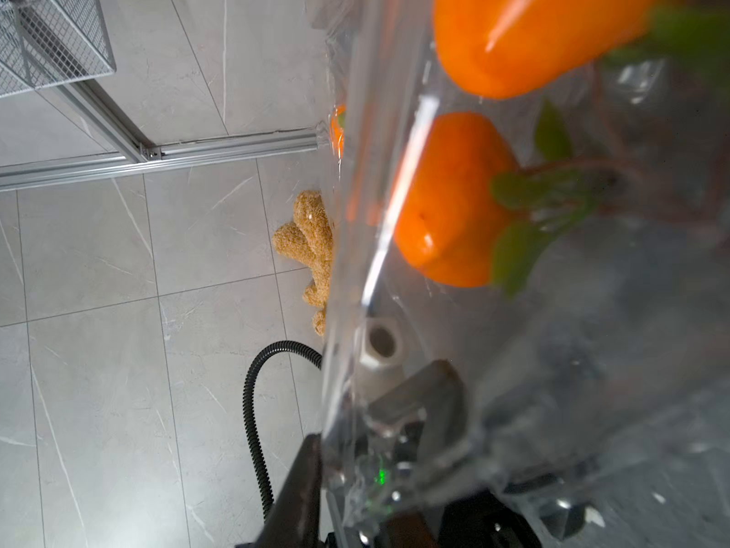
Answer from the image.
Checking: how far is the point at column 44, row 28 from my camera right now, in cm? Roughly is fine. Digits only.
33
How far into the scene is the point at column 9, row 191, counting from the camera, in cm? Roughly is fine. Digits only.
61
the depth at the point at column 169, row 70, in cm? Roughly is fine. Digits only.
47
Figure out the depth difference between the point at column 197, row 192 and the closer point at column 449, row 511
Give it in cm. Roughly is fine. Digits only.
49
Tell me how far into the scene the point at column 706, row 491 sits, measured from the camera. Give it in cm. Roughly is fine. Digits only.
11
How far does the point at column 177, row 316 lie from the point of view of this shot, in cm? Roughly is fine. Digits only.
64
